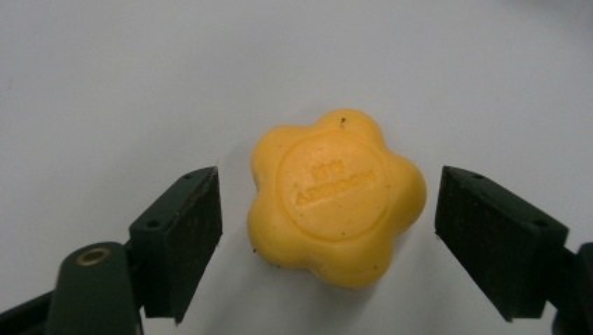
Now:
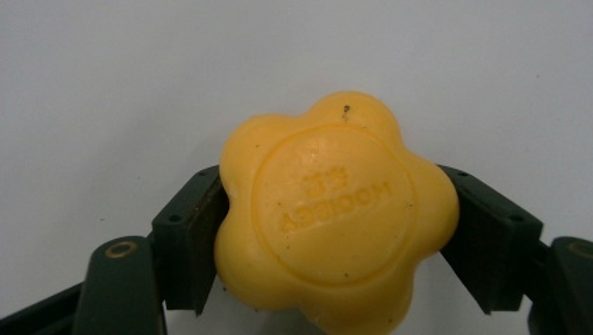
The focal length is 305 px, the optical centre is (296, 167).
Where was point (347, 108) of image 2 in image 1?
[343, 120]
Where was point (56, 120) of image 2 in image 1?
[117, 134]
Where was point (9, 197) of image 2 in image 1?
[80, 191]
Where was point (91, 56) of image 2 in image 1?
[146, 86]
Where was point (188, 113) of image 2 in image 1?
[219, 129]
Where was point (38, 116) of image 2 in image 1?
[104, 130]
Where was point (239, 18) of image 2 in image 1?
[261, 59]
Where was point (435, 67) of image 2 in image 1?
[413, 97]
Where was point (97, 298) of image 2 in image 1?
on the gripper
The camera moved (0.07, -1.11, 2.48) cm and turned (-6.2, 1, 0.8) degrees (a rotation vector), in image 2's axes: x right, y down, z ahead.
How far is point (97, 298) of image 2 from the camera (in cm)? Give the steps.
Match in image 1: it moves with the camera, so can't triangulate
Depth ≈ 5.3 cm
